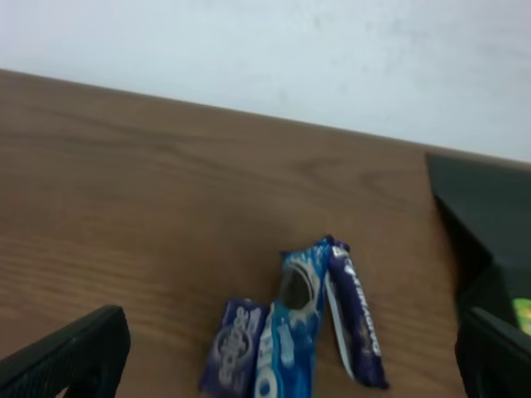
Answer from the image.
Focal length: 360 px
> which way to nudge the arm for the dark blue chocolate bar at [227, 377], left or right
Relative to my fingers, the dark blue chocolate bar at [227, 377] is on my left.
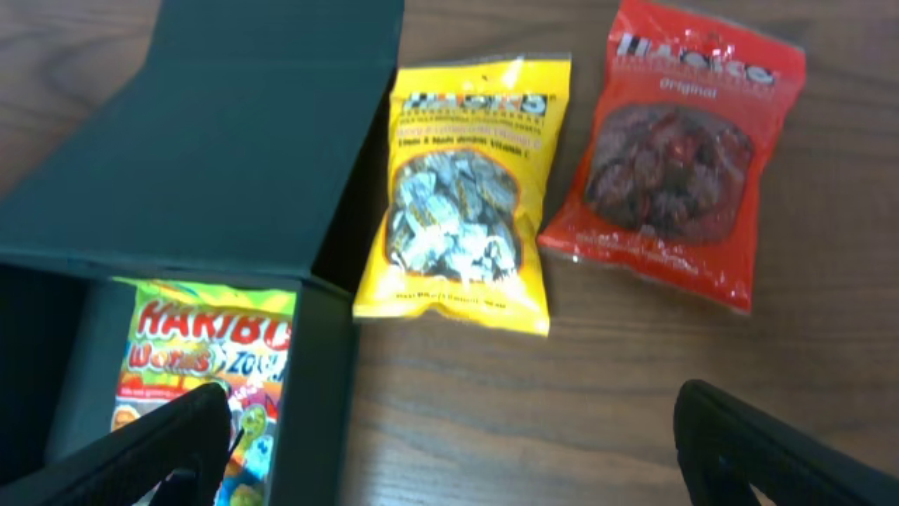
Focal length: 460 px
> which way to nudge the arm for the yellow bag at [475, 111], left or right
Relative to my fingers, the yellow bag at [475, 111] is on my right.
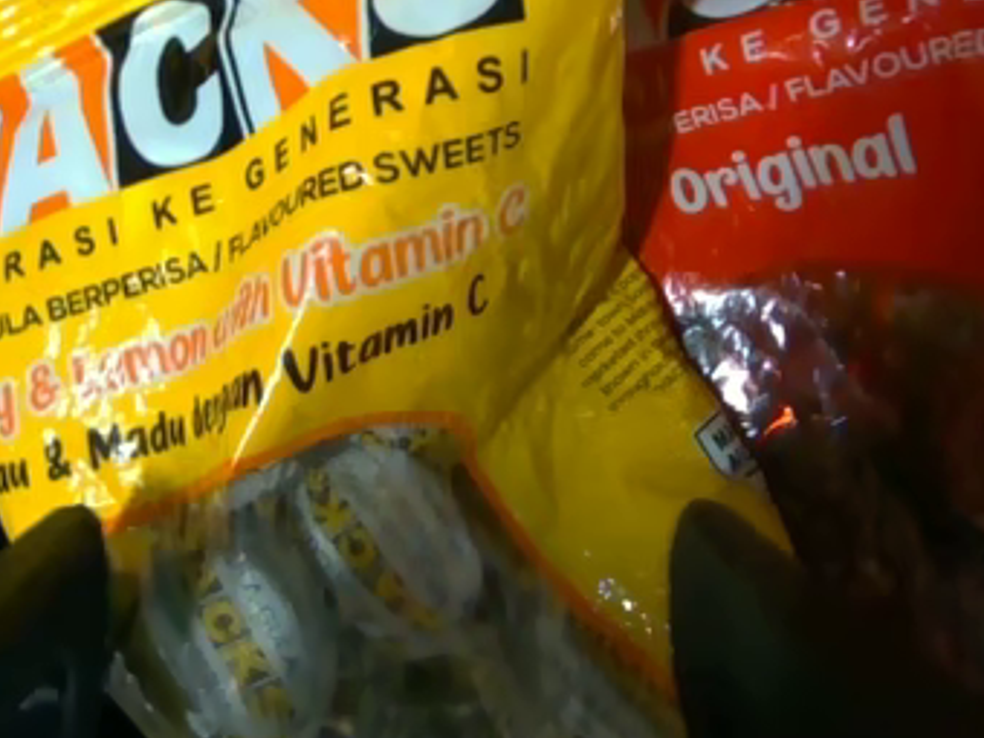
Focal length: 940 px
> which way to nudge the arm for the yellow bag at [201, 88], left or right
Relative to my fingers, the yellow bag is on my left.
